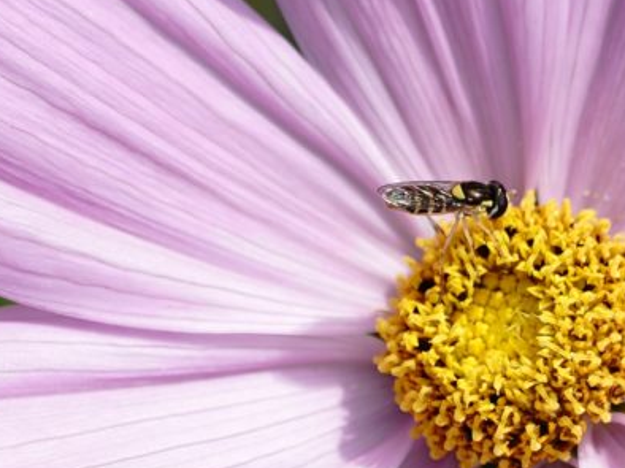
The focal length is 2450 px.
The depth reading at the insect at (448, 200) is 13 cm.
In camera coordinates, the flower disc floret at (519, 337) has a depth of 13 cm.
